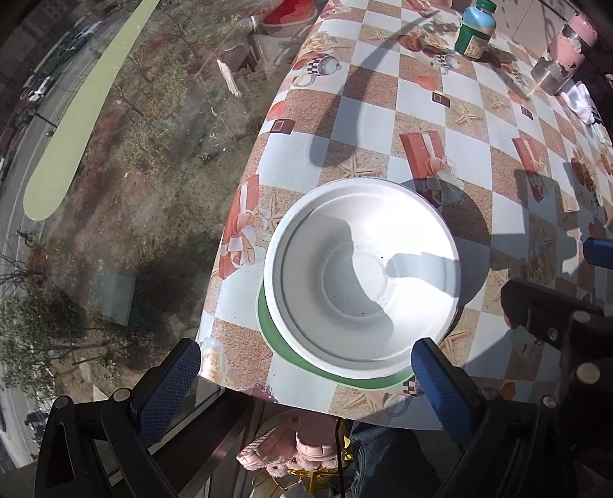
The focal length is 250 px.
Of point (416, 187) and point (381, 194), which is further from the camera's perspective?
point (416, 187)

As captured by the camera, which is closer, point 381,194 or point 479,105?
point 381,194

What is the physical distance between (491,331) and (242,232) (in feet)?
0.881

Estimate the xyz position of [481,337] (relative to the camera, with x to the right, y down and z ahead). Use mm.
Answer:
(181, 86, 203)

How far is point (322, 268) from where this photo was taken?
19.2 centimetres

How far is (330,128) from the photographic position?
0.231m

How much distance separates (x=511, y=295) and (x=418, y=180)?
0.501 ft

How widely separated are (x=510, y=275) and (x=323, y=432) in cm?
45.8

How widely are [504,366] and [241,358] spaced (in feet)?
0.917

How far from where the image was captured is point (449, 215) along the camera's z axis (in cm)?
21.9

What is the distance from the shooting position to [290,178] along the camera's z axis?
223 mm

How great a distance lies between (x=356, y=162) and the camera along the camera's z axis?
22.5 cm

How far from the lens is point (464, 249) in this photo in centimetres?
21.8

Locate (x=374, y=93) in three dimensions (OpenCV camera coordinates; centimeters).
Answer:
(7.5, -17.6, 24.0)

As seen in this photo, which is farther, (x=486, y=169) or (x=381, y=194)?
(x=486, y=169)

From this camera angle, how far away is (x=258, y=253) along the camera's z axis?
0.212m

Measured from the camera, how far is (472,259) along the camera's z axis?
21.7cm

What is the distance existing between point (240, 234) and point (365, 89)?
210 millimetres

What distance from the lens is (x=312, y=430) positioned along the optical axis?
44.5cm

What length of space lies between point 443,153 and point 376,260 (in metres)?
0.146

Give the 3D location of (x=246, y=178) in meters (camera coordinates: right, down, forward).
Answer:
(-0.056, -0.067, 0.230)
